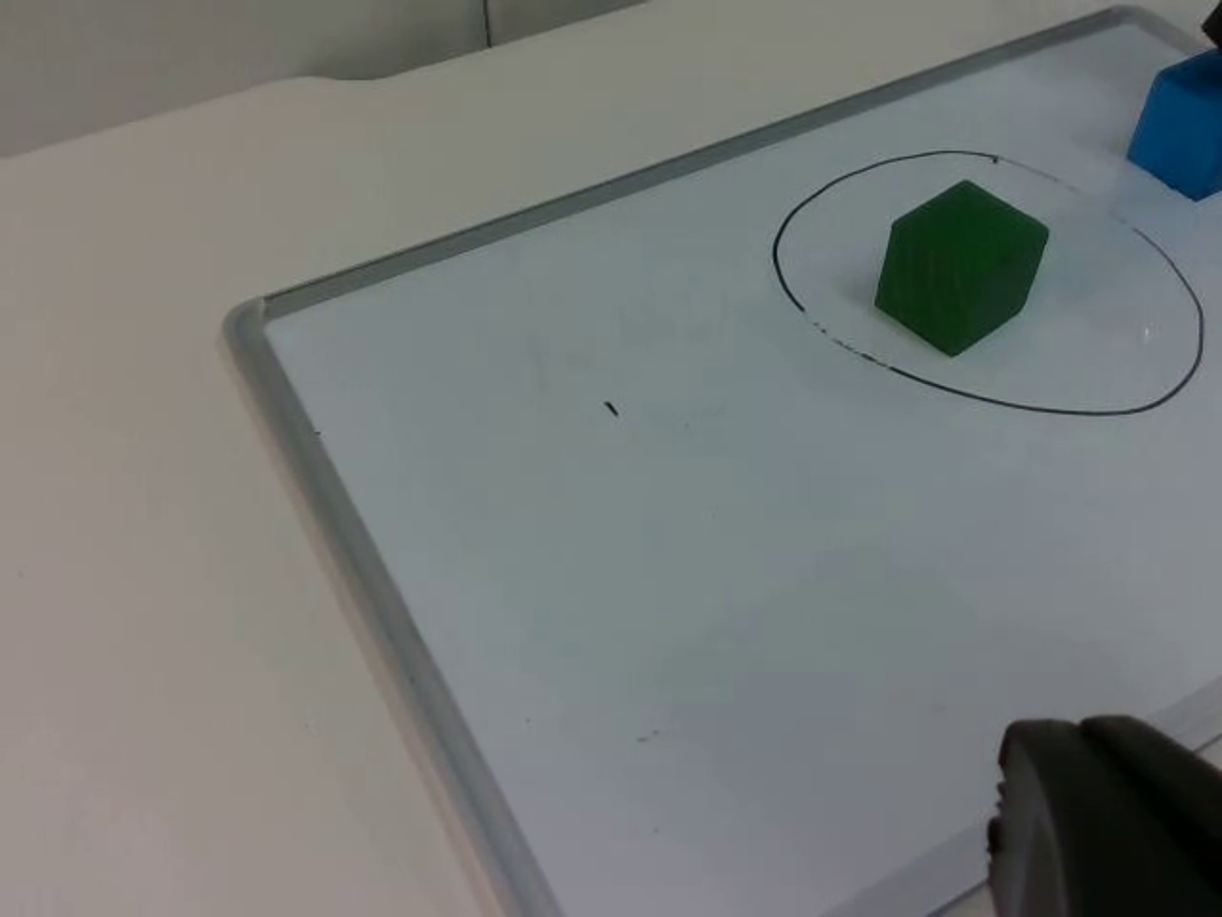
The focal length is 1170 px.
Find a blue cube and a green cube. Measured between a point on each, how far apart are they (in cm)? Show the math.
Blue cube: pixel (1179, 119), depth ~ 60.8 cm
Green cube: pixel (959, 268), depth ~ 51.2 cm
Offset across the image ~ 16.8 cm
Depth offset = 60.8 - 51.2 = 9.6 cm
Total distance = sqrt(offset across the image**2 + depth offset**2) = sqrt(16.8**2 + 9.6**2) = 19.3 cm
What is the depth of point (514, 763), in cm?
41.4
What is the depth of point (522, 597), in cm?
46.0
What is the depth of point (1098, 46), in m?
0.72
